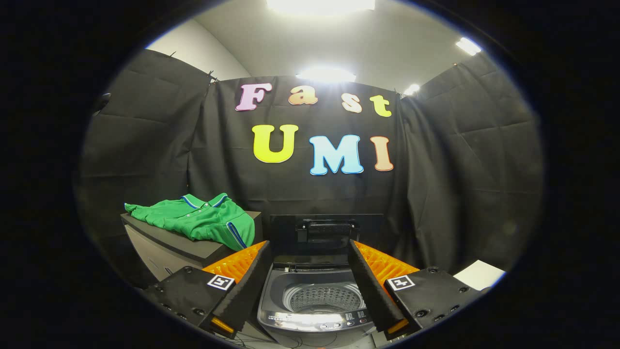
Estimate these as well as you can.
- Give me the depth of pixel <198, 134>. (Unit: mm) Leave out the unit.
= 905
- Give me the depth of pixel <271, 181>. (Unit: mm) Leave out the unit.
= 1011
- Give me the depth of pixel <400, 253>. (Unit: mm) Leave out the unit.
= 884
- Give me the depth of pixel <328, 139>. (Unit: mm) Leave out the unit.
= 1059
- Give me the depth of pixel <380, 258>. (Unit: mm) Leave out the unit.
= 107
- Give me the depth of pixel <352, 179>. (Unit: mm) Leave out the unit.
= 1043
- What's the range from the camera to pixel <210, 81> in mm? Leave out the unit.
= 959
